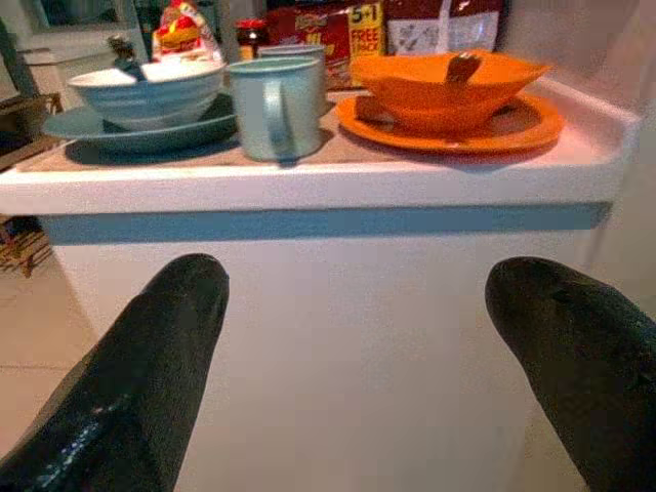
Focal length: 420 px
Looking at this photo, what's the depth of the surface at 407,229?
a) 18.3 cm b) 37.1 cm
b)
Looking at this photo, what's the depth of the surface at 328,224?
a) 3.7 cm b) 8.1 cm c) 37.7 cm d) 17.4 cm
c)
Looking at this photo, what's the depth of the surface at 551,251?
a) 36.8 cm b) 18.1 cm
a)
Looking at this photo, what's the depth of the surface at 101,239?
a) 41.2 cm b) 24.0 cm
a)
